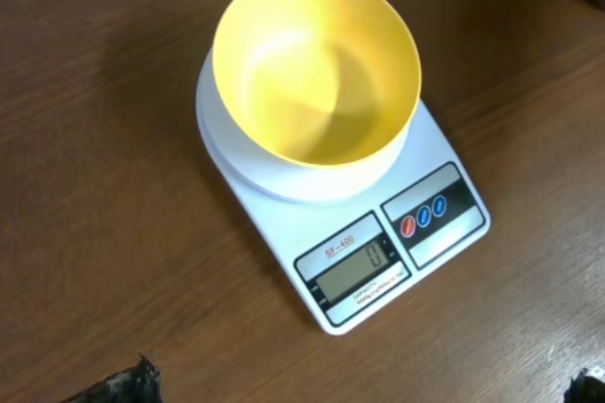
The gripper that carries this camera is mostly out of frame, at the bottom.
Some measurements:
Which way and how far, on each of its three axes, should the hand travel to reach the pale yellow bowl at [319, 73]? Answer in cm. Just the number. Use signs: + is right and down and forward.
(-3, -5, +24)
What is the forward (approach-axis) distance from the jaw tips to the white scale at [358, 246]? Answer in cm. Just the number.
20
